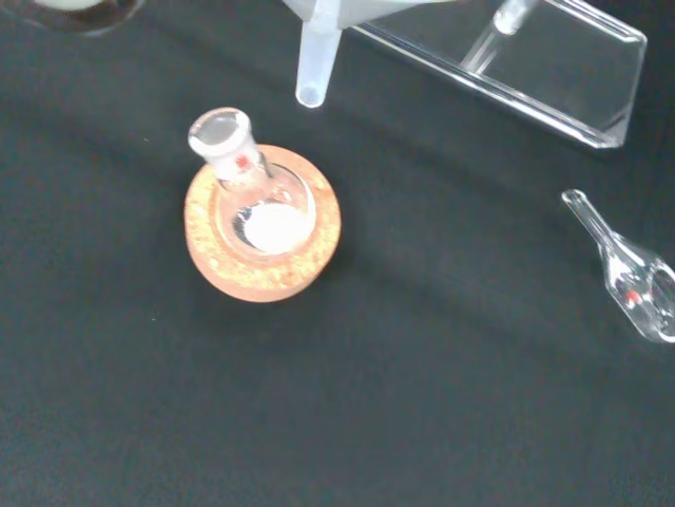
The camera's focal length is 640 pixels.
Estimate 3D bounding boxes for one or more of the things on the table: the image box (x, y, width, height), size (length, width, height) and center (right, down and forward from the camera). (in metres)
- clear glass adapter: [189, 108, 127, 153], [0.062, 0.050, 0.081], [-0.038, -0.032, 0.320] m

